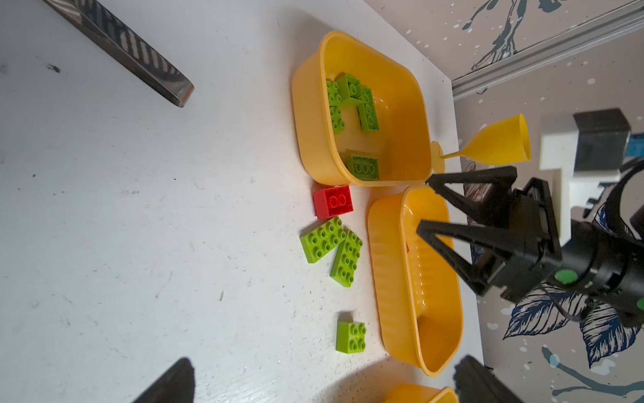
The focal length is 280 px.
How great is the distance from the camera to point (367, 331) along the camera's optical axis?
385 millimetres

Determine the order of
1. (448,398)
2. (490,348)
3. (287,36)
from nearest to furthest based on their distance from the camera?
(287,36) < (448,398) < (490,348)

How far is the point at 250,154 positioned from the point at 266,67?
0.326ft

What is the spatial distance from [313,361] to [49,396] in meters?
0.22

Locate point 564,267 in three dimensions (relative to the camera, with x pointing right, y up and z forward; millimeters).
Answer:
(202, -52, 232)

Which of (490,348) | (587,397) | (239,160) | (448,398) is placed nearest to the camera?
(239,160)

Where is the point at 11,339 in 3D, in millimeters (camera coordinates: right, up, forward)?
(-177, -74, 160)

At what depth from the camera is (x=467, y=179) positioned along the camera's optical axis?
0.935 feet

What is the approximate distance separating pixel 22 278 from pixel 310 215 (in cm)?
23.7

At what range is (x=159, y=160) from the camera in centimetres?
22.9

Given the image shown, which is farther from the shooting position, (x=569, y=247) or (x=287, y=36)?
(x=287, y=36)

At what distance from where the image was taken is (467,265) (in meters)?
0.26

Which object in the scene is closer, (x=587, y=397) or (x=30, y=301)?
(x=30, y=301)

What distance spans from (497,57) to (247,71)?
0.69 meters

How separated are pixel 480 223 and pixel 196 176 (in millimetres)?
291

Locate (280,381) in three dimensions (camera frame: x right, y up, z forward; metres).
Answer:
(-0.042, -0.168, 0.279)

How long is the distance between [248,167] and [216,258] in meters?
0.09

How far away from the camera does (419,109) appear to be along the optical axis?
0.46 meters

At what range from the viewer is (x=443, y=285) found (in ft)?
1.58

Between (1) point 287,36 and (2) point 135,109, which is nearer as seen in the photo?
(2) point 135,109

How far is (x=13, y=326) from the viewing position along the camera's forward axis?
0.16m

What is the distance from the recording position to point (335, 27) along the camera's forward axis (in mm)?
426

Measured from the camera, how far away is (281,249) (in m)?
0.30
